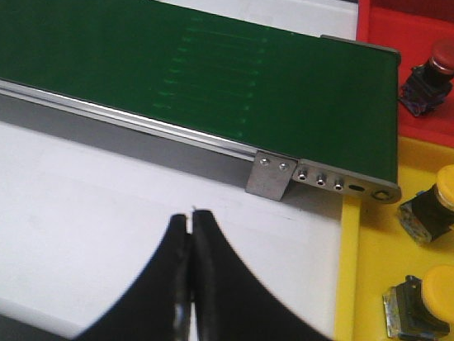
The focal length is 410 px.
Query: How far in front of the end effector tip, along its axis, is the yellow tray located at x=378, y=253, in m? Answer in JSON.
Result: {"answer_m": 0.20}
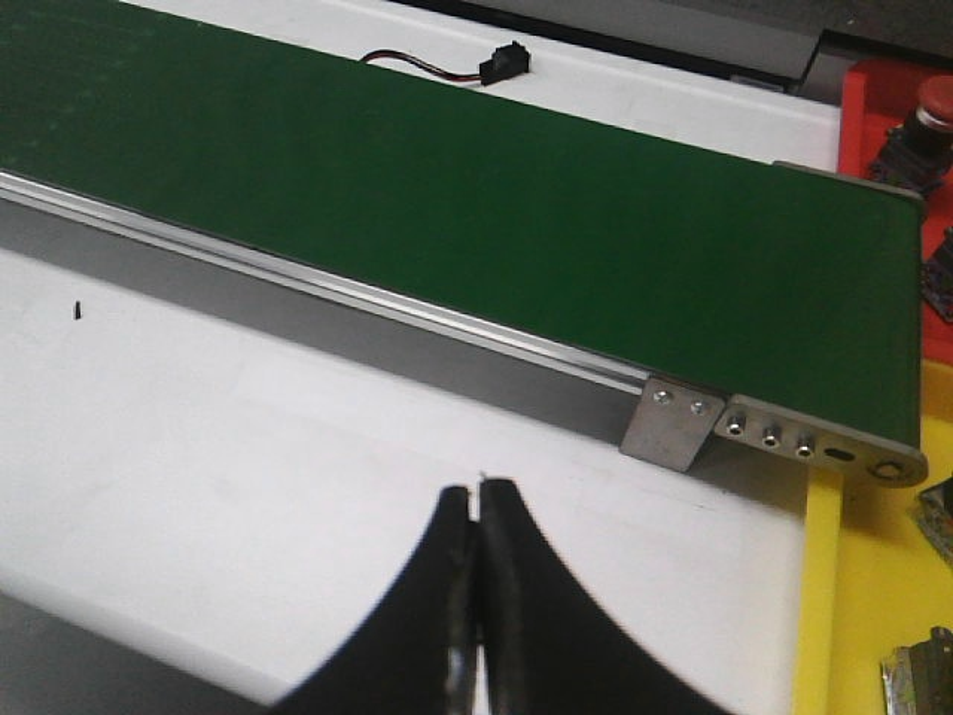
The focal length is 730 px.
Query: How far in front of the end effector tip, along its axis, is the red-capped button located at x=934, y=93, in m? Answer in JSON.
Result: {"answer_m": 0.34}
